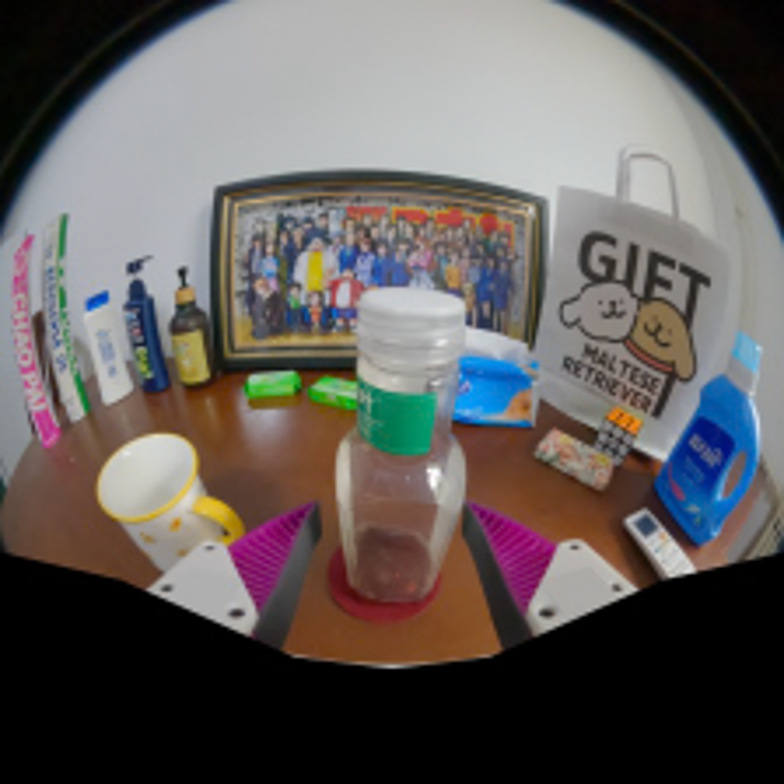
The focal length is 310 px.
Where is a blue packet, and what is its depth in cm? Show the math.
Position in the image: (502, 393)
Opposite edges: (493, 425), (500, 362)
Apparent size = sqrt((500 - 493)^2 + (425 - 362)^2) = 63 px
True size: about 8.3 cm
Distance from the camera = focal length * true size / apparent size = 310 * 8.3 / 63 = 40.8 cm
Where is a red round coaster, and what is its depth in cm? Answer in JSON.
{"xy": [341, 593], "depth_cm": 18.8}
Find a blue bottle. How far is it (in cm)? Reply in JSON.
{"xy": [141, 309], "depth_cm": 34.9}
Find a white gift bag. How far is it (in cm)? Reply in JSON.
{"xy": [638, 306], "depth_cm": 29.5}
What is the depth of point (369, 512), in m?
0.131
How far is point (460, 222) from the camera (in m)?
0.464
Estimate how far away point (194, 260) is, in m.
0.469
